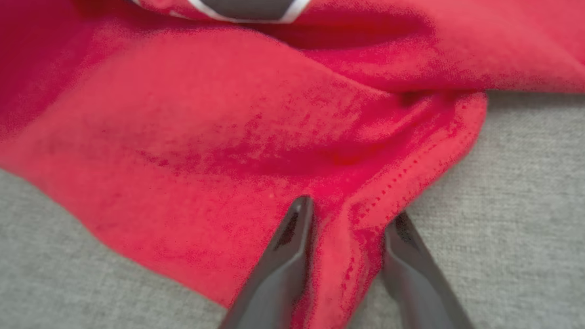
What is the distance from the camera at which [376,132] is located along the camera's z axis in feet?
0.312

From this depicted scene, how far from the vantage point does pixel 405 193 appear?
0.085m

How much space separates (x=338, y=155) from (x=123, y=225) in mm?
68

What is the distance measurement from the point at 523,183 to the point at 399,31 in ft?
0.190

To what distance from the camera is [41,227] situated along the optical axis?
117 mm

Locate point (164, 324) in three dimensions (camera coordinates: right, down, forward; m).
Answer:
(-0.035, 0.044, 0.091)

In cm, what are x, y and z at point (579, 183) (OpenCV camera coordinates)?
(8.4, 0.5, 8.4)

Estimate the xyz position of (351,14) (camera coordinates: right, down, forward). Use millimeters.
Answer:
(16, -42, 90)

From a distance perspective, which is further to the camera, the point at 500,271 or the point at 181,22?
the point at 181,22

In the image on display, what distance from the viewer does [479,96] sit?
0.095 metres

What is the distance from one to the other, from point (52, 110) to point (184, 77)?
4.7 centimetres

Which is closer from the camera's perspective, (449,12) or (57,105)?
(449,12)

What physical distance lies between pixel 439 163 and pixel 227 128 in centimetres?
6.1

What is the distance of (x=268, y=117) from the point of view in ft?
0.310

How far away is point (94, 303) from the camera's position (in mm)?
99

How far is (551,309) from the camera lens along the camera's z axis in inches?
2.75

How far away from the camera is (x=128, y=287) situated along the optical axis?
3.88 inches

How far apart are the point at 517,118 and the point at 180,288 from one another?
0.118 m

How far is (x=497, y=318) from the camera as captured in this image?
7.2 cm

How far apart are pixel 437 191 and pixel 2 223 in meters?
0.150
